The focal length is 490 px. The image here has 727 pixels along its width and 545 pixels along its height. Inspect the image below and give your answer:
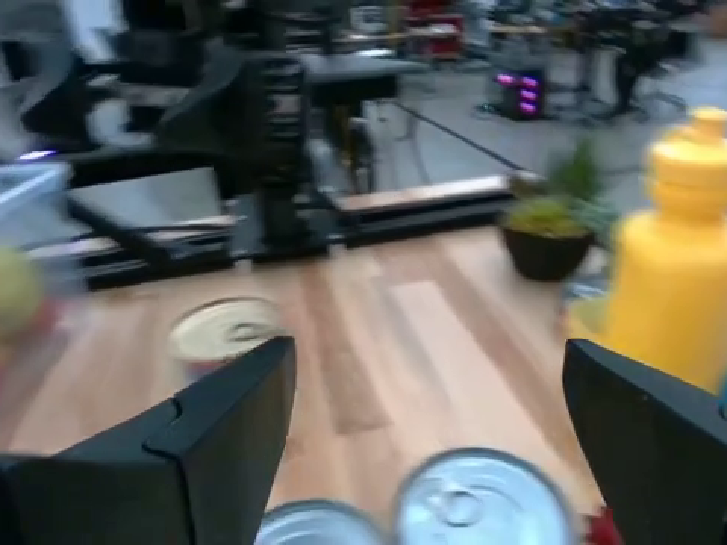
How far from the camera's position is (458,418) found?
1.113 ft

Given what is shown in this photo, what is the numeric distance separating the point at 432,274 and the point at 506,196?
219mm

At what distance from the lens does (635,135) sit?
4153 millimetres

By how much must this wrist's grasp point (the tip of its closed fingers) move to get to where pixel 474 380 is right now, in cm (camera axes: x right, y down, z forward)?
(7.0, 6.3, 26.2)

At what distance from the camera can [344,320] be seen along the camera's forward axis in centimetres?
46.0

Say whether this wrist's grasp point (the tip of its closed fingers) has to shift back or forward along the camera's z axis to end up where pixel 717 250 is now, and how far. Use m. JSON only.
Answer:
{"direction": "forward", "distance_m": 0.131}

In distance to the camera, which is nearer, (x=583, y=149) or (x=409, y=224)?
(x=583, y=149)

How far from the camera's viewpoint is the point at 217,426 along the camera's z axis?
0.225 feet

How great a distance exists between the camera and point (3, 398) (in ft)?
1.24

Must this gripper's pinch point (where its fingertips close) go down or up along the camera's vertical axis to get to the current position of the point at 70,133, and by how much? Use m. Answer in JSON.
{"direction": "up", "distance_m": 0.099}

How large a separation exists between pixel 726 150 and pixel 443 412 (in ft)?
0.75

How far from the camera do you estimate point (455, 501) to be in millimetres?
249

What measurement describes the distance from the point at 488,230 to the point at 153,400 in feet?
1.38

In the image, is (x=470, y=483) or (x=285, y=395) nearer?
(x=285, y=395)

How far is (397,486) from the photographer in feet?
0.97

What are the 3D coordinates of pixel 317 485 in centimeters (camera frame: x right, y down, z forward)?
(-2.8, 13.0, 30.1)

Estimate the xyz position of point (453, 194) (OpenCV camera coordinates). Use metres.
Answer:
(0.128, -0.110, 0.694)

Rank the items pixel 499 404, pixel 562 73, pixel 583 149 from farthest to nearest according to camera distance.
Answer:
pixel 562 73 → pixel 583 149 → pixel 499 404

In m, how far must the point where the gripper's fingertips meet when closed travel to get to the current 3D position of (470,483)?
0.18

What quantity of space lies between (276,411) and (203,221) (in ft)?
2.11

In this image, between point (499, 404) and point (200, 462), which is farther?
point (499, 404)

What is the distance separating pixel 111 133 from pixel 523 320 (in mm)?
854

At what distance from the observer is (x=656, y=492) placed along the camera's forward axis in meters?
0.07

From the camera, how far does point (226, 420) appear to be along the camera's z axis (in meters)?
0.07

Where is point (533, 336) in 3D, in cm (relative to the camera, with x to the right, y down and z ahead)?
(14.5, 5.5, 41.2)

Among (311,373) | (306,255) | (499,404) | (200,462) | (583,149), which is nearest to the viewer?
(200,462)

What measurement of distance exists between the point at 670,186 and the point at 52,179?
1.506 feet
